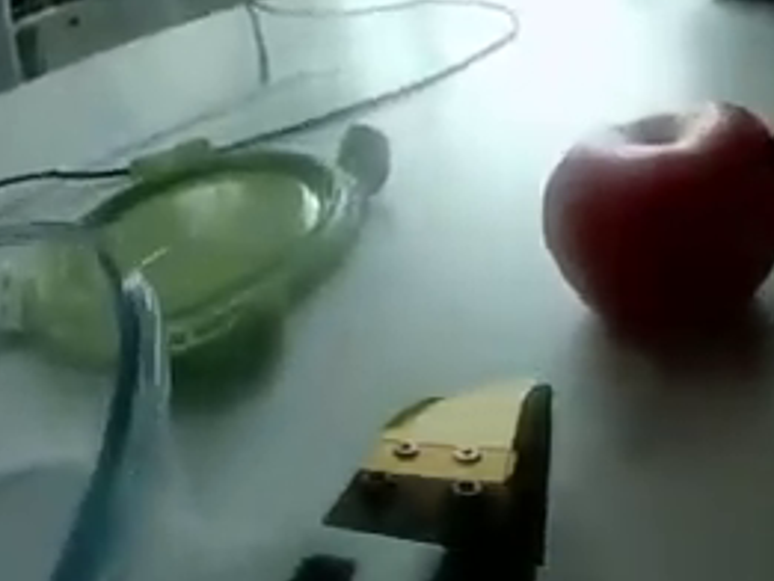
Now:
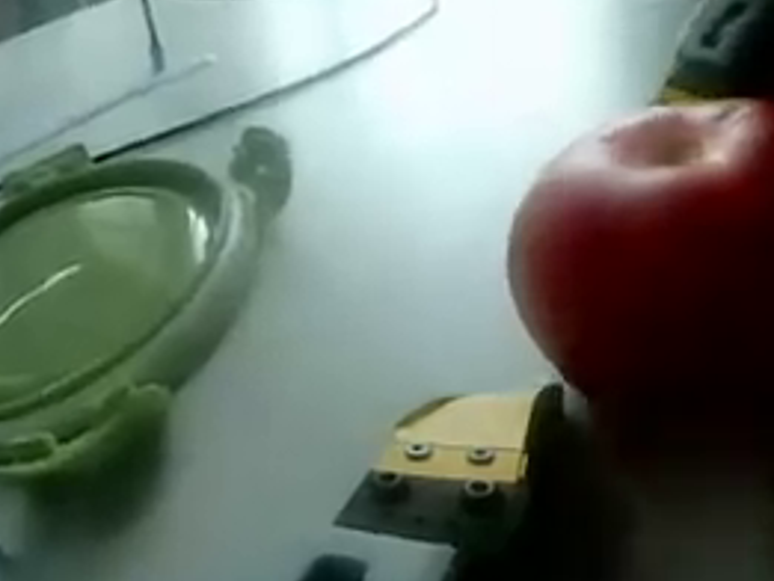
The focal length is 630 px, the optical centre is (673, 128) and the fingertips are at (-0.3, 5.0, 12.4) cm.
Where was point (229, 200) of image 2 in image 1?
[338, 182]
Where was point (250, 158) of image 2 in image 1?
[353, 150]
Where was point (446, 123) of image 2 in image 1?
[524, 128]
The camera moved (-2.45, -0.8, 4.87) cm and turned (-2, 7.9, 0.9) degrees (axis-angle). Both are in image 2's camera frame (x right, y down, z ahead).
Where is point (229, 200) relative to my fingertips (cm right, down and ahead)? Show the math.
Match in image 1: (338, 182)
Lens distortion: too large to triangulate
Depth ≈ 17.6 cm
Right of the camera ≈ -15.2 cm
Down from the camera ≈ 2.5 cm
From the fingertips = (right, down, depth) - fingertips = (-15.2, 2.5, 17.6) - (-0.3, 5.0, 12.4) = (-14.9, -2.5, 5.2) cm
Would the fingertips close on that exact spot? no
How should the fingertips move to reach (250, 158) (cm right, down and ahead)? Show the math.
Match in image 1: (353, 150)
Lens distortion: too large to triangulate
Depth ≈ 19.8 cm
Right of the camera ≈ -15.9 cm
Down from the camera ≈ 1.1 cm
From the fingertips = (right, down, depth) - fingertips = (-15.9, 1.1, 19.8) - (-0.3, 5.0, 12.4) = (-15.6, -3.9, 7.4) cm
Would the fingertips close on that exact spot? no
